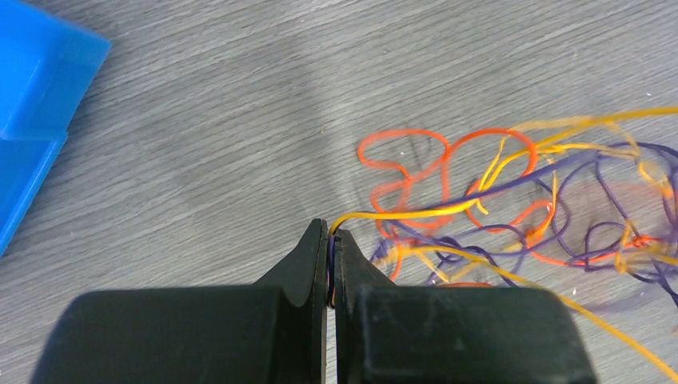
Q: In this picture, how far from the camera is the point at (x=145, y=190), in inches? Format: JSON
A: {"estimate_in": 6.7}
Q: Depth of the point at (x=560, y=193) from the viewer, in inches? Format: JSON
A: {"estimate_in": 7.9}
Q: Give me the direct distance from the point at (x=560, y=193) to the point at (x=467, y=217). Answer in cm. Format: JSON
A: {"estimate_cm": 5.8}
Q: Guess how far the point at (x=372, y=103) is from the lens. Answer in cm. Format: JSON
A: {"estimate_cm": 17.4}
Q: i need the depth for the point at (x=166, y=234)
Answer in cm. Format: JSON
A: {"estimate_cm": 17.5}
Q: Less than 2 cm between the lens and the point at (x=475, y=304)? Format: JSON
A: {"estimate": false}
